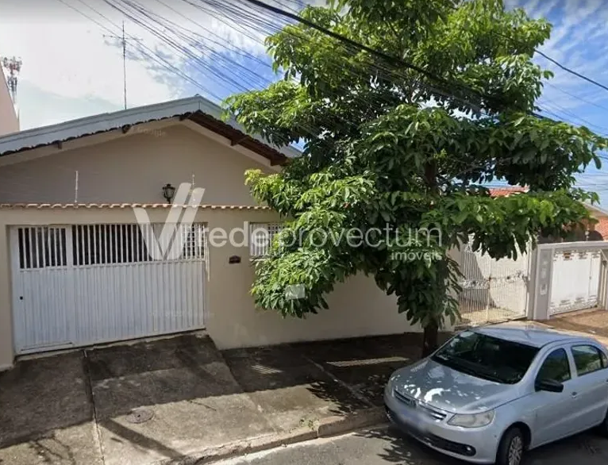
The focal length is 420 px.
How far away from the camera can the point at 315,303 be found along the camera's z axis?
229 inches

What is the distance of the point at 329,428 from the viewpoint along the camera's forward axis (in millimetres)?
5408

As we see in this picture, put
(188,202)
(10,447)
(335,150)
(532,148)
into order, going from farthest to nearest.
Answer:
1. (188,202)
2. (335,150)
3. (532,148)
4. (10,447)

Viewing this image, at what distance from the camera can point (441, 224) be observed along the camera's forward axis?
5.18 metres

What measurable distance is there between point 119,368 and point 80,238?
212cm

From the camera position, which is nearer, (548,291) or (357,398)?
(357,398)

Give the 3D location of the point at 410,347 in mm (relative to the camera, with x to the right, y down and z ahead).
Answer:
(2215, 2383, 8884)

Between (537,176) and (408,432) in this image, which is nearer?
(408,432)

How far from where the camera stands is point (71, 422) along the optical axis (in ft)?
16.2

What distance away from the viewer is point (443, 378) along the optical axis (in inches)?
209

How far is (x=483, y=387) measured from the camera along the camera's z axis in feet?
16.2

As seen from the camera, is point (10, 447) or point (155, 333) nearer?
point (10, 447)

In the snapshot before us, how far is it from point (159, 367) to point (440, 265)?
441 centimetres

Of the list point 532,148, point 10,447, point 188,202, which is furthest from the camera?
point 188,202

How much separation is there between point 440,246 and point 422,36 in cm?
299

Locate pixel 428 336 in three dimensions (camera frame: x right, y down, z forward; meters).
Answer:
(2.01, 1.68, 6.93)

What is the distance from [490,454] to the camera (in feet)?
14.7

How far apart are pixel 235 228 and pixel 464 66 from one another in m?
4.60

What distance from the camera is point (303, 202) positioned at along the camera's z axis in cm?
595

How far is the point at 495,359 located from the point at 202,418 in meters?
3.80

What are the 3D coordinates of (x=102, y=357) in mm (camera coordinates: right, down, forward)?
(-3097, 1921, 6434)

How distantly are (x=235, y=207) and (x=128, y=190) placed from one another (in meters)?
3.73

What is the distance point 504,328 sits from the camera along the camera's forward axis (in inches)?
245
